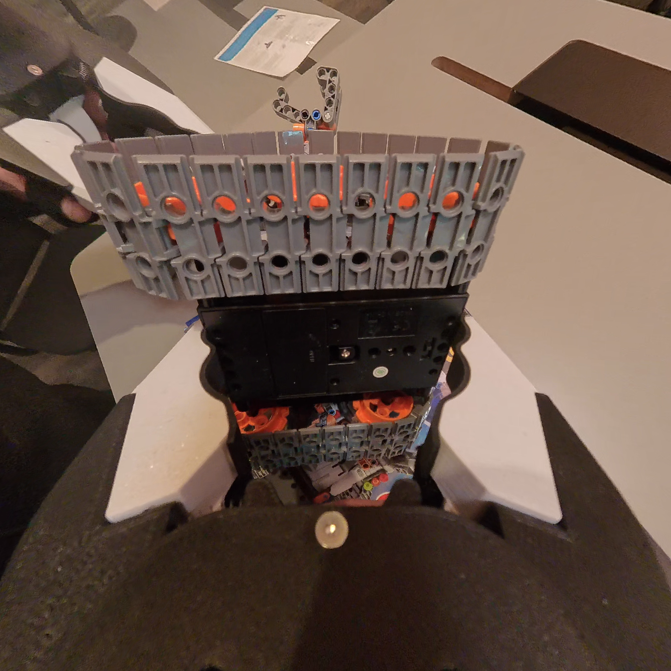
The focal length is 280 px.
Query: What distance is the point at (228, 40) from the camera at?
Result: It's 778 millimeters away.
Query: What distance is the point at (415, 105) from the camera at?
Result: It's 363 millimeters away.
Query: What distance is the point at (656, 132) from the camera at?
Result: It's 275 millimeters away.
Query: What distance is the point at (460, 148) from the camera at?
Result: It's 94 millimeters away.
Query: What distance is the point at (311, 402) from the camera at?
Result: It's 146 millimeters away.
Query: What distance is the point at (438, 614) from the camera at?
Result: It's 41 millimeters away.
